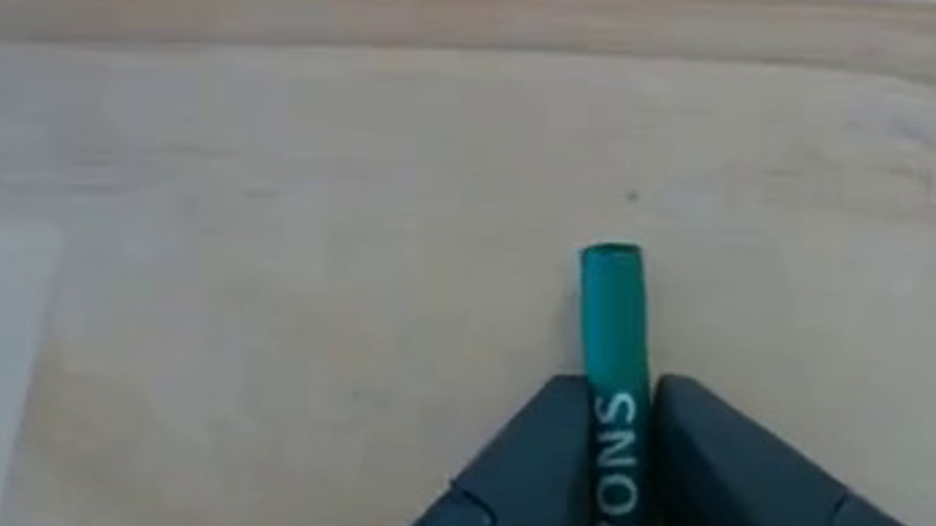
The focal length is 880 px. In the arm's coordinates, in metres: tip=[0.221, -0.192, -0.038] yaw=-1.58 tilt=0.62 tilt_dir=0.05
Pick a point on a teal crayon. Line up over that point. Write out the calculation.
Teal crayon: pixel (613, 322)
Spot straight below the gripper: (631, 423)
Error right in the picture ≈ -0.003 m
Error up in the picture ≈ 0.007 m
Picture right, in the arm's axes = (cos(yaw), sin(yaw)) = (cos(-1.58), sin(-1.58)) = (-0.009, -1.000)
Picture up, in the arm's axes = (-sin(yaw), cos(yaw)) = (1.000, -0.009)
Move = error right × picture right + error up × picture up = -0.003 × (-0.009, -1.000) + 0.007 × (1.000, -0.009) = (0.007, 0.003) m
Target = tip + move = (0.221, -0.192) + (0.007, 0.003) = (0.228, -0.189) m
Length of the move = √(0.007² + 0.003²) = 0.008 m
Lined up before the move (within 0.02 m)? 0.008 < 0.02, so yes
